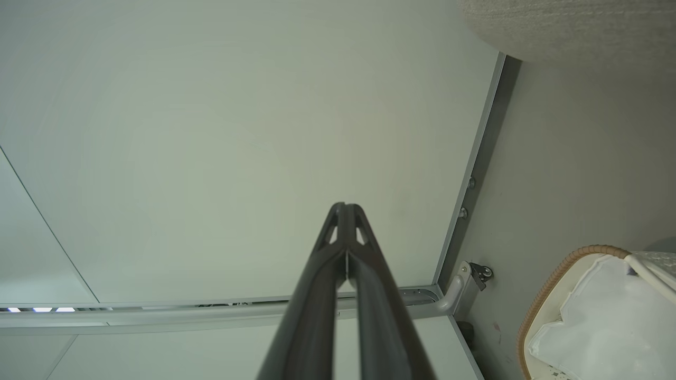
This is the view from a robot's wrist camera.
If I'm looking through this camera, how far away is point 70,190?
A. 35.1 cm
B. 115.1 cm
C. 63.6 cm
C.
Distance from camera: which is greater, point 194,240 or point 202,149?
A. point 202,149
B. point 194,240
B.
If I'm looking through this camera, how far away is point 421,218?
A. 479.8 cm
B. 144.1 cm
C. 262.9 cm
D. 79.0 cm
D.
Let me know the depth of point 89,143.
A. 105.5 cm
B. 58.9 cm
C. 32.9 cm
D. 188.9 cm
B.
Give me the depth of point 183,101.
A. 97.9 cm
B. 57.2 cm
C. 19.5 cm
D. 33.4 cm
B.
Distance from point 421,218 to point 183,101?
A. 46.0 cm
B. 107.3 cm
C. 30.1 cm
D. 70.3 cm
D.
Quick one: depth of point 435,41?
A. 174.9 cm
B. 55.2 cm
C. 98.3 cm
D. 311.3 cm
B.
